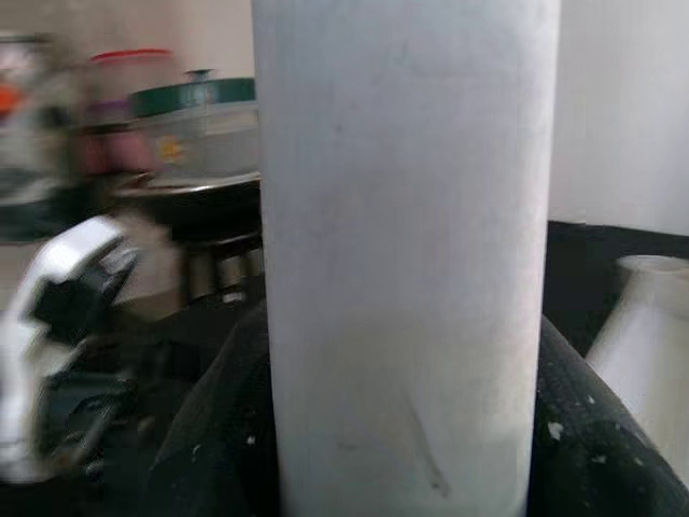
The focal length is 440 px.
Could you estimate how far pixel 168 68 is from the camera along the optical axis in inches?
33.57

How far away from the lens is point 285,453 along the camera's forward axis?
61 millimetres

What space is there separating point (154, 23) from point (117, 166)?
0.29m

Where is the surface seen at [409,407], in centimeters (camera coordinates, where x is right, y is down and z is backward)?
(0.8, 1.9, -5.4)

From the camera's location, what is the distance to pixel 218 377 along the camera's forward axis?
66mm

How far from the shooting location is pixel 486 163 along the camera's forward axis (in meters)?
0.05

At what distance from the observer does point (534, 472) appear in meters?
0.06

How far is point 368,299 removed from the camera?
0.05 metres

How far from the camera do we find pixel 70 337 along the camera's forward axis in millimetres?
188

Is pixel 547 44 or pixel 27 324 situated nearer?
pixel 547 44

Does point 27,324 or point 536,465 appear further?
point 27,324

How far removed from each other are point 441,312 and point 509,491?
0.03 metres

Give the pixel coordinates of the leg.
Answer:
[216, 271]

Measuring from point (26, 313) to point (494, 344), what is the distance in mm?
199

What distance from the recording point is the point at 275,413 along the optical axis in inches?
2.44

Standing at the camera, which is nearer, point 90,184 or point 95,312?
point 95,312

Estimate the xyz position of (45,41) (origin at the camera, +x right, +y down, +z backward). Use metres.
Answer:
(-0.578, -0.410, -0.841)

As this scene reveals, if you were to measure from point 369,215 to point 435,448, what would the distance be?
0.03 metres
